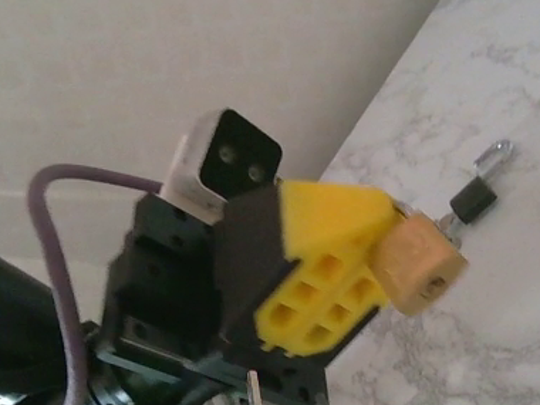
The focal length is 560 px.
1. In this image, is the brass padlock at (424, 263) narrower than 0.05 metres? Reply YES or NO.
YES
2. Of the brass padlock at (424, 263) and the black padlock at (472, 202), which sits deeper in the scene? Reply in plain English.
That's the black padlock.
3. If you measured straight from the brass padlock at (424, 263) to the black padlock at (472, 202) with a ruler, what would you get (meters)? Reply in plain English.
roughly 0.250 metres
